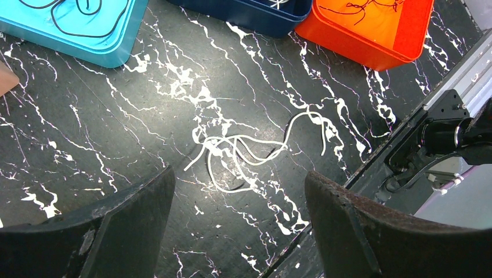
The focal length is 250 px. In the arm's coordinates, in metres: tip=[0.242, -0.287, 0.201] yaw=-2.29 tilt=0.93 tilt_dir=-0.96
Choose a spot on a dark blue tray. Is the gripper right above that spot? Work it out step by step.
Dark blue tray: pixel (250, 14)
Going straight down, the gripper lands at: (199, 157)
Error right in the image ≈ 0.060 m
Error up in the image ≈ 0.177 m
Image right, in the arm's axes = (cos(yaw), sin(yaw)) = (cos(-2.29), sin(-2.29)) = (-0.659, -0.752)
Image up, in the arm's axes = (-sin(yaw), cos(yaw)) = (0.752, -0.659)
Move = error right × image right + error up × image up = 0.060 × (-0.659, -0.752) + 0.177 × (0.752, -0.659) = (0.094, -0.162) m
Goal = tip + move = (0.242, -0.287) + (0.094, -0.162) = (0.336, -0.449) m
Length of the move = √(0.094² + (-0.162)²) = 0.187 m
Lined up (within 0.02 m)? 0.187 ≥ 0.02, so no
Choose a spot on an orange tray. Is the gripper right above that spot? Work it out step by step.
Orange tray: pixel (384, 25)
Going straight down, the gripper lands at: (199, 157)
Error right in the image ≈ 0.302 m
Error up in the image ≈ 0.210 m
Image right, in the arm's axes = (cos(yaw), sin(yaw)) = (cos(-2.29), sin(-2.29)) = (-0.659, -0.752)
Image up, in the arm's axes = (-sin(yaw), cos(yaw)) = (0.752, -0.659)
Move = error right × image right + error up × image up = 0.302 × (-0.659, -0.752) + 0.210 × (0.752, -0.659) = (-0.041, -0.365) m
Goal = tip + move = (0.242, -0.287) + (-0.041, -0.365) = (0.201, -0.652) m
Length of the move = √((-0.041)² + (-0.365)²) = 0.367 m
Lined up (within 0.02 m)? 0.367 ≥ 0.02, so no
